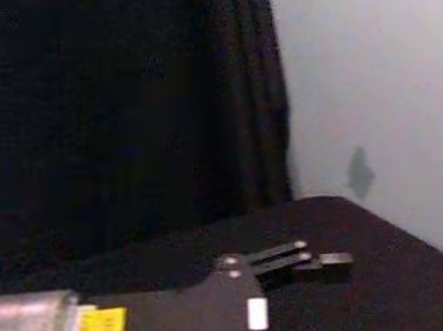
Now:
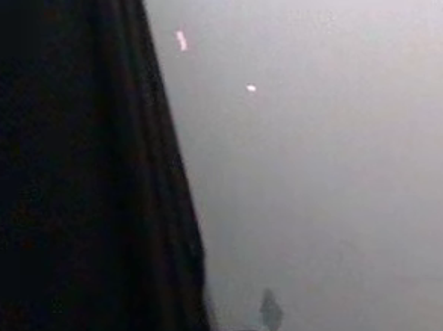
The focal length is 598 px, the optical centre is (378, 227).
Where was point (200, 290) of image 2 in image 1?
[283, 148]
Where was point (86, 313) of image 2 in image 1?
[162, 162]
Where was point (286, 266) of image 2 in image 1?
[381, 118]
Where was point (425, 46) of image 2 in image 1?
out of view
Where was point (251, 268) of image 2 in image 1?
[340, 121]
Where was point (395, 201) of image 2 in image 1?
out of view
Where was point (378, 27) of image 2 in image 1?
out of view
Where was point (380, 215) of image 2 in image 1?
out of view
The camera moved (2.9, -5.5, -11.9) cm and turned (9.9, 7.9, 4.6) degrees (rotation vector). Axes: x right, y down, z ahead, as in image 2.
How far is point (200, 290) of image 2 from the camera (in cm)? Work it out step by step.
In image 1: (283, 148)
Lens distortion: small
With the camera's turn undone = (283, 148) rotated by (-9.9, -7.9, -4.6) degrees = (195, 262)
Shift in y = 262 - 290 = -28 px
Pixels from centre = 262 - 227 = 35 px
Depth = (focal length * move down - pixels from centre * move ahead) / shift = (598 * (-5.5) - 35 * (-11.9)) / (-28) = (-3289 - (-416.5)) / (-28) = -2872.5 / (-28) = 102.6 cm
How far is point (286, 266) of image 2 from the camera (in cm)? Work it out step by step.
In image 1: (381, 118)
Lens distortion: small
With the camera's turn undone = (381, 118) rotated by (-9.9, -7.9, -4.6) degrees = (294, 225)
Shift in y = 225 - 266 = -41 px
Pixels from centre = 225 - 227 = -2 px
Depth = (focal length * move down - pixels from centre * move ahead) / shift = (598 * (-5.5) - (-2) * (-11.9)) / (-41) = (-3289 - 23.8) / (-41) = -3312.8 / (-41) = 80.8 cm
